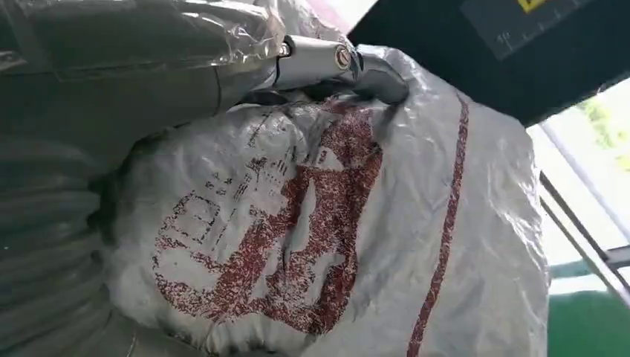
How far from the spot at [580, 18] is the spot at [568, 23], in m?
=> 0.006 metres
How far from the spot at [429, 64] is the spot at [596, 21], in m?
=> 0.108 metres
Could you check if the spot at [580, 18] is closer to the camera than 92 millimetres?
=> nope
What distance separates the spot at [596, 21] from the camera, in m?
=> 0.200 metres
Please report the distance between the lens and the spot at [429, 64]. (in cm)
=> 26.9 centimetres
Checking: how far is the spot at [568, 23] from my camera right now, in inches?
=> 8.1 inches
